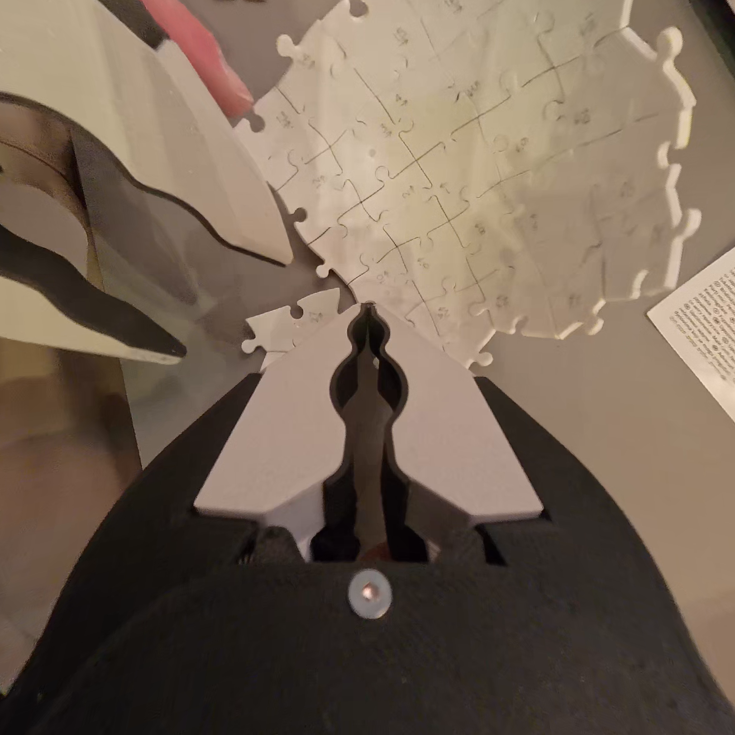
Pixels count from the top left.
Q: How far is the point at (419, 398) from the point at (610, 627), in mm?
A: The distance of the point at (419, 398) from the point at (610, 627) is about 51mm.
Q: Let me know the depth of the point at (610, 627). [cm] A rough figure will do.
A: Seen from the camera, the point at (610, 627) lies at a depth of 5cm.
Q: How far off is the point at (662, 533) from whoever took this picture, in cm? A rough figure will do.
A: Measured from the camera, the point at (662, 533) is 15cm away.
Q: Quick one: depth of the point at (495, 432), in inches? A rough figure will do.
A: From the viewpoint of this photo, the point at (495, 432) is 3in away.
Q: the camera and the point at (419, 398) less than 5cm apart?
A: No
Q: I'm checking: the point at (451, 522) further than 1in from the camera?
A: Yes
